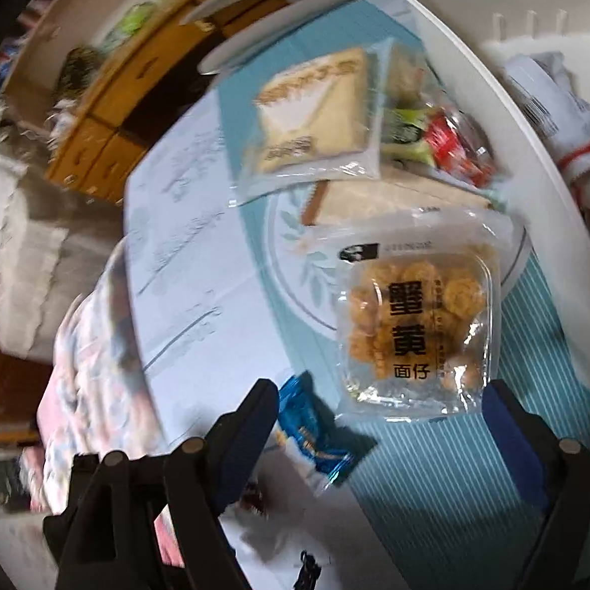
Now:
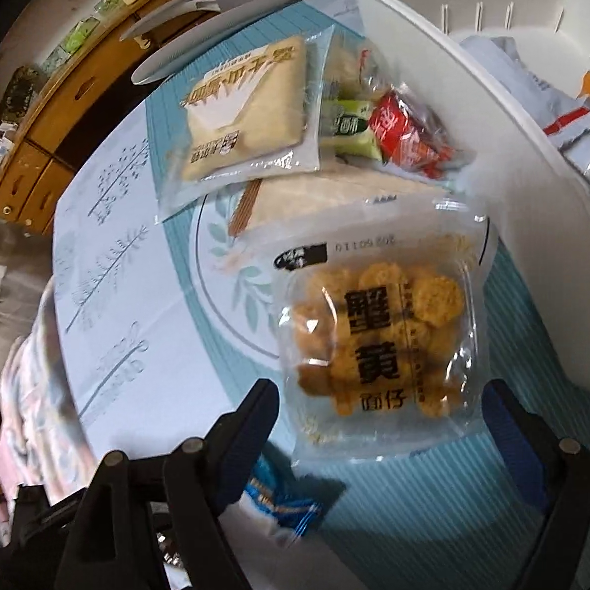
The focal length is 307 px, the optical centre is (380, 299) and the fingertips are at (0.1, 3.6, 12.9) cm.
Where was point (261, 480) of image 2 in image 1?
[309, 429]
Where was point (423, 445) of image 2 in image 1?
[442, 413]
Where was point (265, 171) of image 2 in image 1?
[334, 175]
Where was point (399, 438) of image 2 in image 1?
[422, 404]
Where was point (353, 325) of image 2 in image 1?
[393, 309]
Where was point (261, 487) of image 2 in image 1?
[307, 434]
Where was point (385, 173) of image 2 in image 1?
[436, 180]
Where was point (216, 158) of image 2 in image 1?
[289, 158]
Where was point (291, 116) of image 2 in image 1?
[356, 128]
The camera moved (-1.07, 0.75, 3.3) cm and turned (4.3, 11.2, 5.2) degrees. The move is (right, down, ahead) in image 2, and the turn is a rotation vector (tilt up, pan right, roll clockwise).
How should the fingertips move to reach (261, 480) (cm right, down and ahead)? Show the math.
Match in image 1: (309, 429)
Lens distortion: too large to triangulate
Depth by eye ~ 13.9 cm
Right of the camera ~ -6.6 cm
Down from the camera ~ 10.0 cm
From the fingertips = (right, down, depth) - fingertips = (-6.6, 10.0, 13.9) - (0.1, 3.6, 12.9) = (-6.7, 6.4, 1.0) cm
Would closing now pinch that exact spot? no
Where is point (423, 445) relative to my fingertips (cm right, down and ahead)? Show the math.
Match in image 1: (442, 413)
Lens distortion: noticeable, but triangulation still works here
With the camera's turn undone = (442, 413) rotated by (-4.3, -11.2, -5.2) degrees = (393, 433)
Shift in x = 393 - 423 = -30 px
Pixels from centre = 393 - 380 = 13 px
Depth = (focal length * move right - pixels from centre * move ahead) / shift = (307 * (-1.07) - 13 * 3.3) / (-30) = (-328.49 - 42.9) / (-30) = -371.39 / (-30) = 12.4 cm
Right of the camera ~ 1.9 cm
Down from the camera ~ 6.5 cm
From the fingertips = (right, down, depth) - fingertips = (1.9, 6.5, 12.4) - (0.1, 3.6, 12.9) = (1.8, 2.9, -0.5) cm
Would closing now pinch that exact spot? no
